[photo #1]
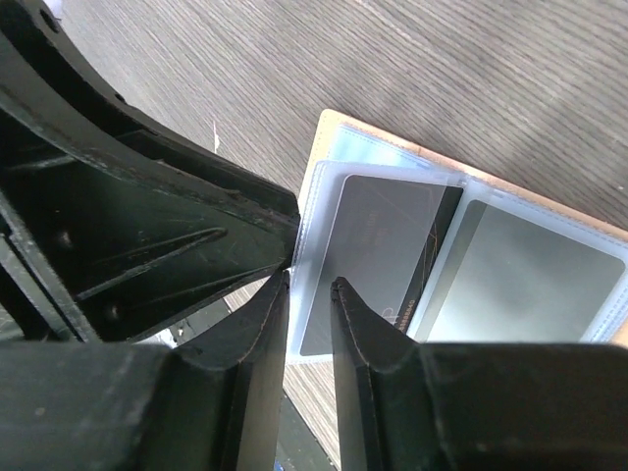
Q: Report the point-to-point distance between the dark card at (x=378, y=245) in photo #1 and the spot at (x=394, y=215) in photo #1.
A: 1.3 cm
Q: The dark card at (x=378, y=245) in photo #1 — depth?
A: 14.7 cm
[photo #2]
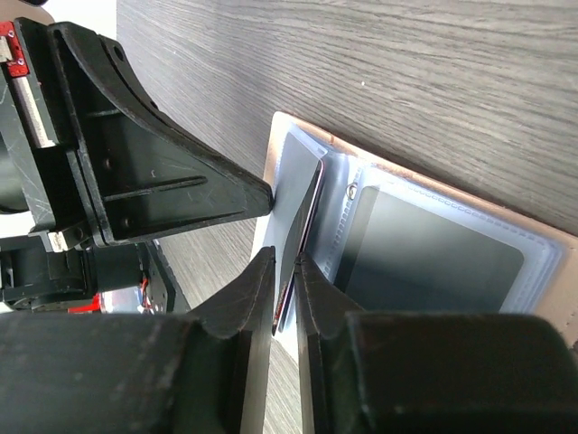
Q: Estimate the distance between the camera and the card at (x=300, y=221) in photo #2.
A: 16.0 cm
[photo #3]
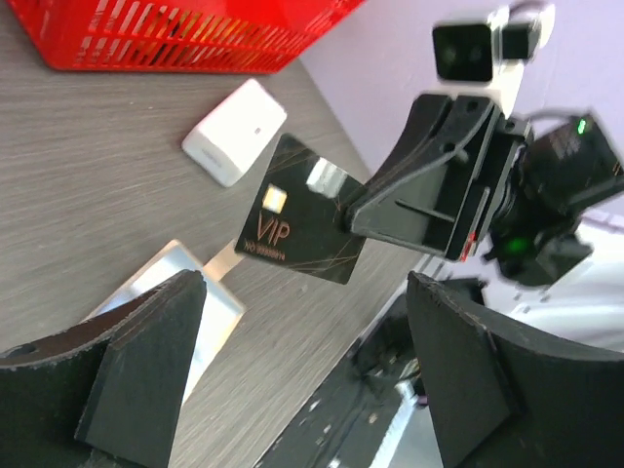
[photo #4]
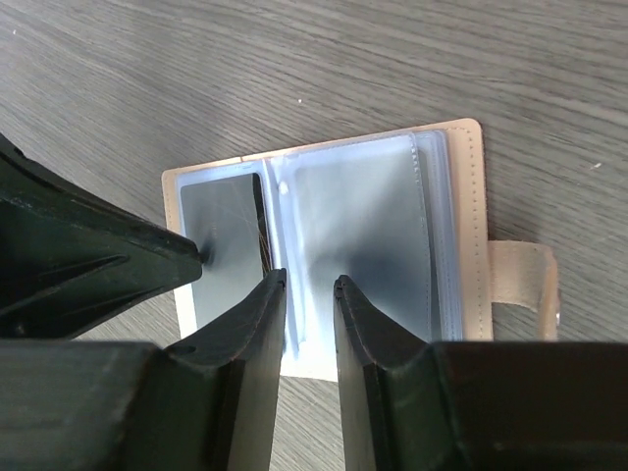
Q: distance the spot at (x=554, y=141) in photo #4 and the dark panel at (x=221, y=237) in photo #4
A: 14.1 cm
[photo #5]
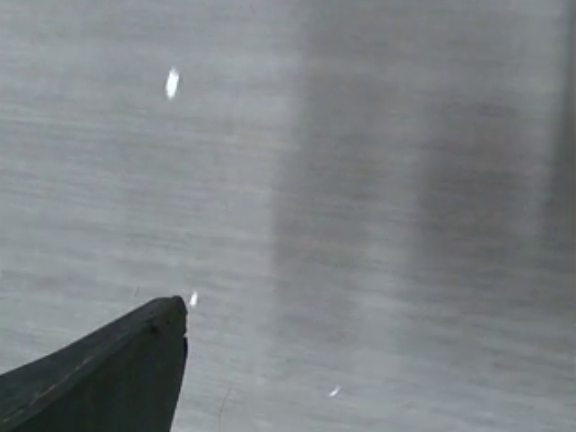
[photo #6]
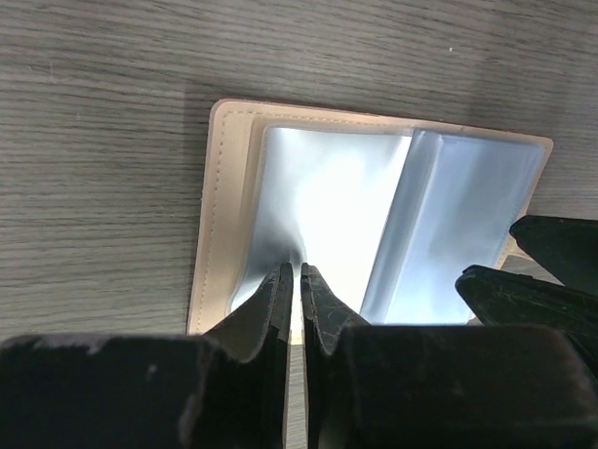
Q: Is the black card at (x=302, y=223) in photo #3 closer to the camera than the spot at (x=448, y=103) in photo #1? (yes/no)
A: no
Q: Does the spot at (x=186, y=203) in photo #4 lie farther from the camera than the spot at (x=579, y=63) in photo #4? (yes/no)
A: yes
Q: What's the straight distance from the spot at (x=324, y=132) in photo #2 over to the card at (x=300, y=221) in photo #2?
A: 4.2 cm
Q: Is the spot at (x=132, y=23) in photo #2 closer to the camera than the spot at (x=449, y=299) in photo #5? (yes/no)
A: no
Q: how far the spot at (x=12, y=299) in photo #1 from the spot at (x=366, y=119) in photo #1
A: 15.2 cm
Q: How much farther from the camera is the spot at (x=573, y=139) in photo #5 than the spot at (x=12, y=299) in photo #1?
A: 5.3 cm
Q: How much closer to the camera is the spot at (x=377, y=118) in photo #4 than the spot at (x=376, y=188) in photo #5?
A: 3.8 cm
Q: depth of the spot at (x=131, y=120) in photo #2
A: 16.5 cm
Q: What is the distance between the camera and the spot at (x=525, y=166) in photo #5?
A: 16.4 cm
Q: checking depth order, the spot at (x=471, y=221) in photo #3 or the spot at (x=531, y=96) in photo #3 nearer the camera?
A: the spot at (x=471, y=221) in photo #3
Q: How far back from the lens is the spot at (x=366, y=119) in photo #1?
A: 18.3 cm
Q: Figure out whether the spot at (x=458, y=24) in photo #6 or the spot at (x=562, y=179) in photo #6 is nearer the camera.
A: the spot at (x=458, y=24) in photo #6
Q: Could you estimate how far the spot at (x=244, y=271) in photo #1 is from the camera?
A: 14.0 cm
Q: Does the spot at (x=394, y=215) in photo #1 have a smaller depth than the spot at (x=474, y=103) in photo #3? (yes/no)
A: yes
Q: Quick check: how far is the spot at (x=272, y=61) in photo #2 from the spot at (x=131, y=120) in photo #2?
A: 8.2 cm
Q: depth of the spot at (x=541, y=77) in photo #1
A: 13.2 cm
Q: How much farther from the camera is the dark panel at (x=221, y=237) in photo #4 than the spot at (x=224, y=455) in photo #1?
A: 12.4 cm
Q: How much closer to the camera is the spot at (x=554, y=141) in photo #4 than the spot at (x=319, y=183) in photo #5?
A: 7.1 cm
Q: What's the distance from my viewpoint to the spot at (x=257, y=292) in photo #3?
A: 42.6 cm
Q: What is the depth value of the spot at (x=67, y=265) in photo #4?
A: 14.4 cm
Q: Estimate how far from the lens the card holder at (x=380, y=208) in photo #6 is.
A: 15.6 cm
